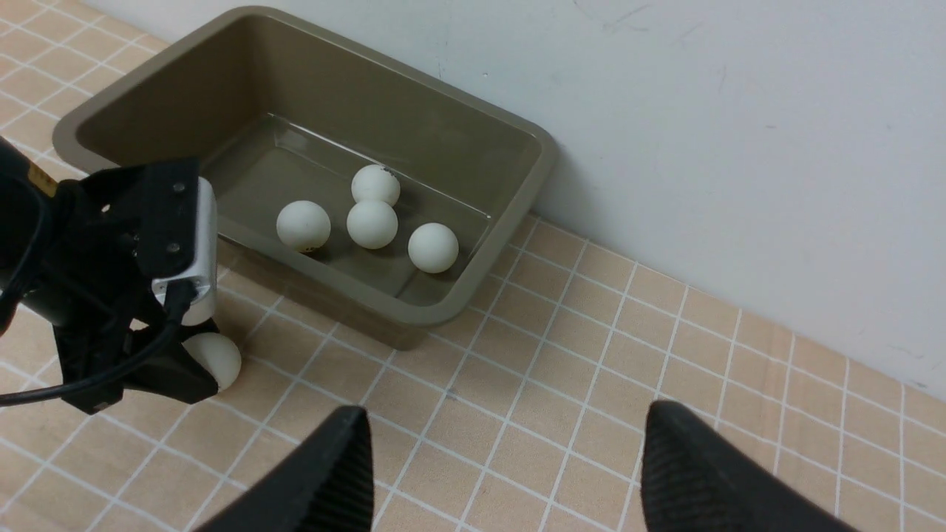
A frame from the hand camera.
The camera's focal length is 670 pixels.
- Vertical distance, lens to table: 42.4 centimetres
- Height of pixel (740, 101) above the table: 17.4 centimetres
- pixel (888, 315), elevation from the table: 5.4 centimetres
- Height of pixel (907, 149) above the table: 18.8 centimetres
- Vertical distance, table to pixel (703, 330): 0.0 centimetres
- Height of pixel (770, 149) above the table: 14.8 centimetres
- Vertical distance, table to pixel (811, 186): 13.4 centimetres
